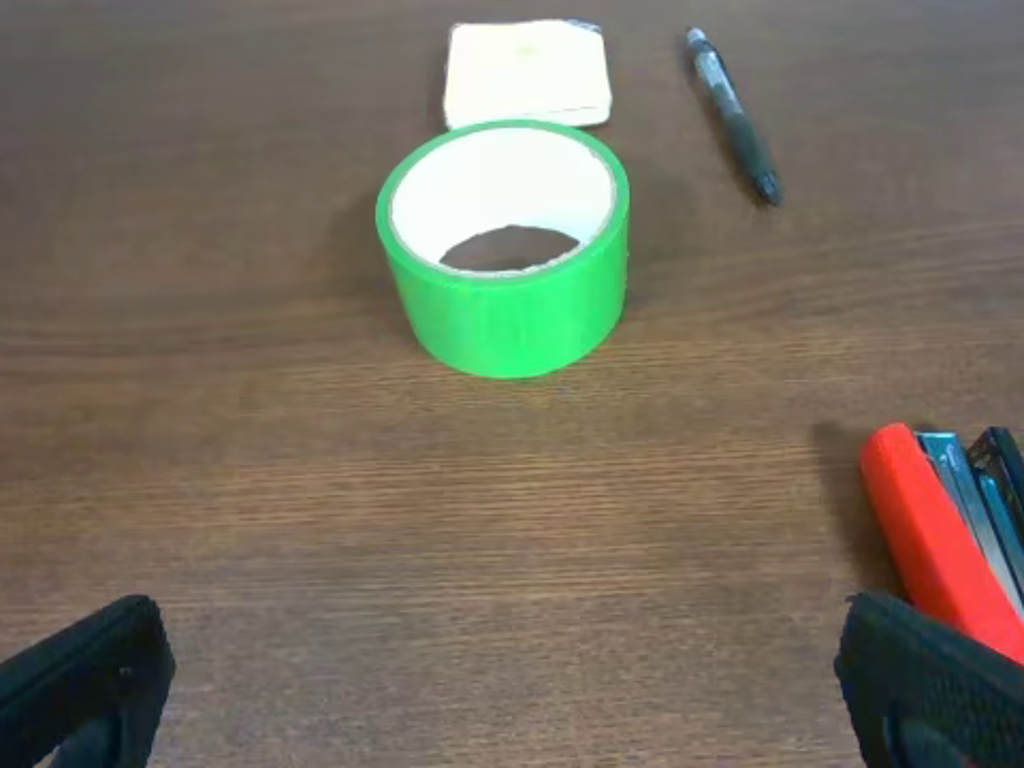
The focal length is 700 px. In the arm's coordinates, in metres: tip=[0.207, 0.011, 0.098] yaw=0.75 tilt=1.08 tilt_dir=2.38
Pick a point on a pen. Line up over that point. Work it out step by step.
Pen: pixel (752, 152)
Where the gripper would land: (554, 752)
Offset right in the image ≈ 0.094 m
Offset up in the image ≈ 0.236 m
Image right, in the arm's axes = (cos(yaw), sin(yaw)) = (cos(0.75), sin(0.75)) = (0.732, 0.682)
Image up, in the arm's axes = (-sin(yaw), cos(yaw)) = (-0.682, 0.732)
Move = offset right × image right + offset up × image up = 0.094 × (0.732, 0.682) + 0.236 × (-0.682, 0.732) = (-0.092, 0.237) m
Target = tip + move = (0.207, 0.011) + (-0.092, 0.237) = (0.115, 0.248) m
Distance to move = √((-0.092)² + 0.237²) = 0.254 m
Lined up to begin with (within 0.02 m)? 0.254 ≥ 0.02, so no
